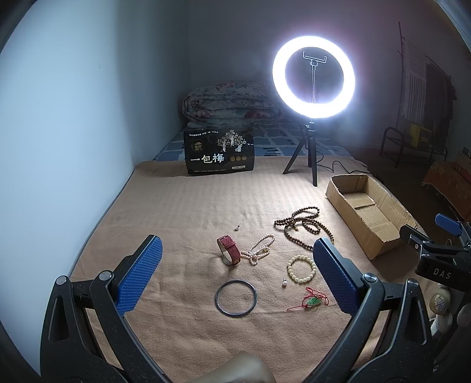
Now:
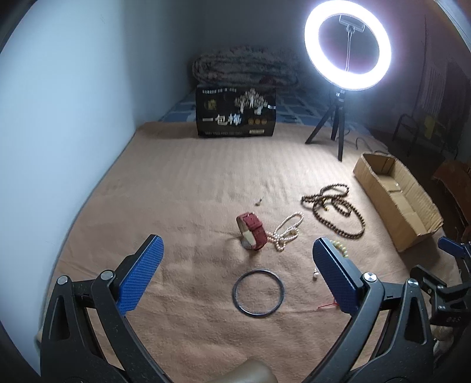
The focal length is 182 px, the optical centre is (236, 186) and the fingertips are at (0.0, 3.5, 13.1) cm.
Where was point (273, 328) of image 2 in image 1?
[248, 326]
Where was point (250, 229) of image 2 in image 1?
[225, 248]
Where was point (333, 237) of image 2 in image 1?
[302, 252]
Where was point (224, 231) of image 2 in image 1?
[209, 251]
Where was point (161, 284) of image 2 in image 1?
[158, 293]
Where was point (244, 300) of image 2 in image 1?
[224, 304]
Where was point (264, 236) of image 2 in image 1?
[237, 253]
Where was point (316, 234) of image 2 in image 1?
[285, 251]
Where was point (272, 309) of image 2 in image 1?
[247, 310]
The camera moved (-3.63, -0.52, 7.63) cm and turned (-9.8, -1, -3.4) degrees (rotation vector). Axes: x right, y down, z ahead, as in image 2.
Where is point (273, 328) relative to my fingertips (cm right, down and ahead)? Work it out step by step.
Same point in image 1: (248, 326)
Lens distortion: large, but it has little effect on this depth
Without the rotation = (248, 326) rotated by (9.8, 1, 3.4) degrees = (243, 282)
Disparity in y = 282 − 328 = -46 px
Pixels from centre = 282 − 186 = 96 px
Depth = (focal length × move down − pixels from centre × move ahead) ÷ disparity = (182 × (-0.52) − 96 × 7.63) ÷ (-46) = (-94.64 − 732.48) ÷ (-46) = -827.12 ÷ (-46) = 18.0 cm
Right of the camera ≈ 4.9 cm
Down from the camera ≈ 18.6 cm
From the fingertips = (right, down, depth) − fingertips = (4.9, 18.6, 18.0) − (0.0, 3.5, 13.1) = (4.9, 15.1, 4.9) cm
Is that point where the fingertips would close? no
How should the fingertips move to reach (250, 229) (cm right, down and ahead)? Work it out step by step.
Same point in image 1: (225, 248)
Lens distortion: small
Without the rotation = (225, 248) rotated by (9.8, 1, 3.4) degrees = (226, 214)
Disparity in x = 226 − 250 = -24 px
Pixels from centre = 226 − 236 = -10 px
Depth = (focal length × move right − pixels from centre × move ahead) ÷ disparity = (182 × (-3.63) − (-10) × 7.63) ÷ (-24) = (-660.66 − (-76.3)) ÷ (-24) = -584.36 ÷ (-24) = 24.3 cm
Right of the camera ≈ 1.9 cm
Down from the camera ≈ 6.0 cm
From the fingertips = (right, down, depth) − fingertips = (1.9, 6.0, 24.3) − (0.0, 3.5, 13.1) = (1.9, 2.5, 11.2) cm
Is that point where the fingertips would close? no
